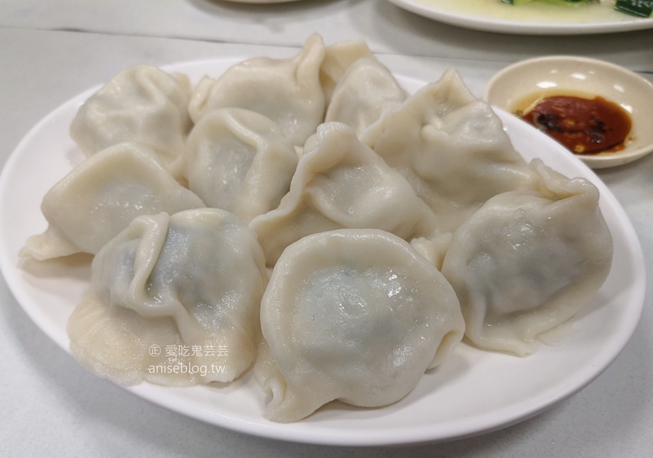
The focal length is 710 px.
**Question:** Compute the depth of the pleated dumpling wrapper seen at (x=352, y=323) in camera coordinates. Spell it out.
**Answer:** Twenty-one centimetres

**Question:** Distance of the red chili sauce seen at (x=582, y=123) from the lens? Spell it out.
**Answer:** Thirty-three centimetres

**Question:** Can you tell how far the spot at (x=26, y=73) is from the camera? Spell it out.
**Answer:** Thirty-nine centimetres

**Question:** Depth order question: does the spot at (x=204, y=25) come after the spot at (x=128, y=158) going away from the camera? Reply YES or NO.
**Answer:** YES

